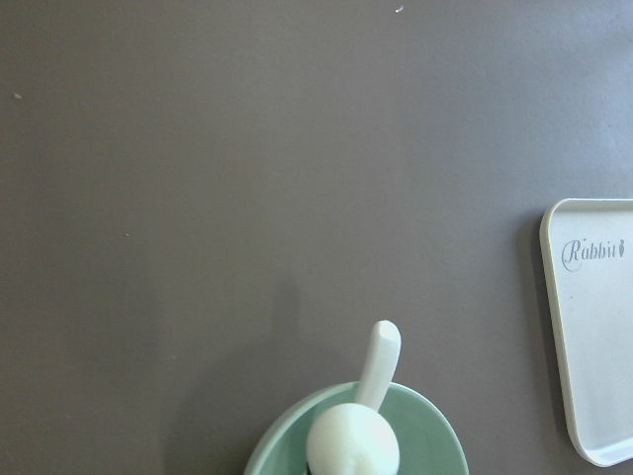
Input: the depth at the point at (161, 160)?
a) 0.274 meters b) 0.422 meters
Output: a
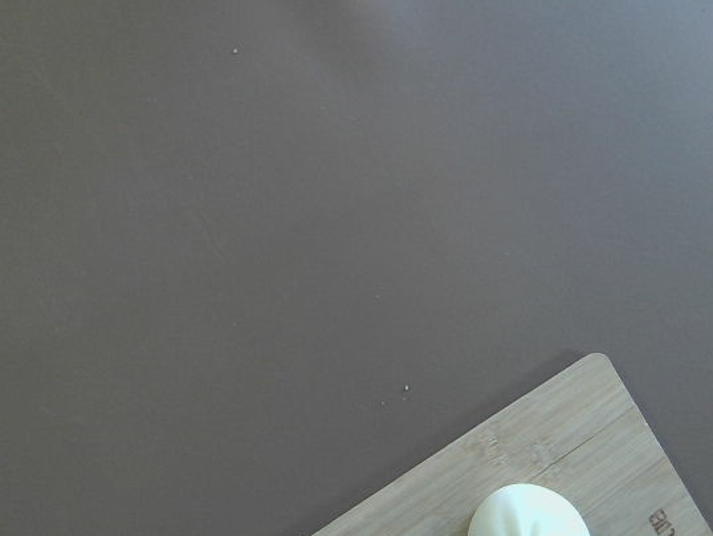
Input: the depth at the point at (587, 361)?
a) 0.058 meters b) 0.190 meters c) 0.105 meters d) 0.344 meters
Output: d
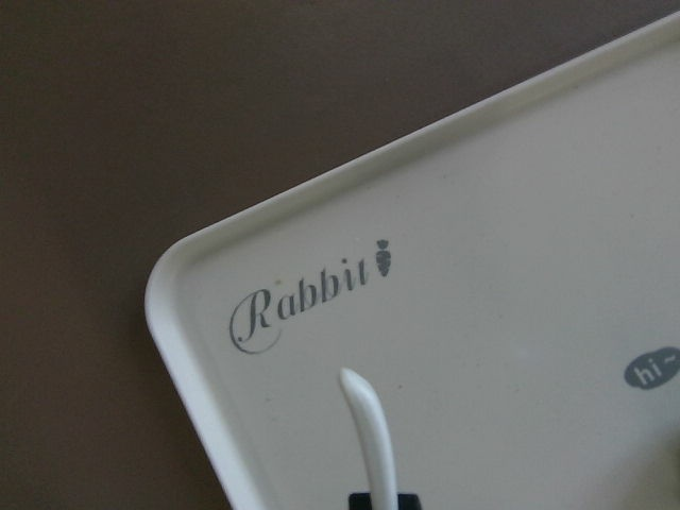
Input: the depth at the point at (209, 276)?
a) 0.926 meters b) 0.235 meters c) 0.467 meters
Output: b
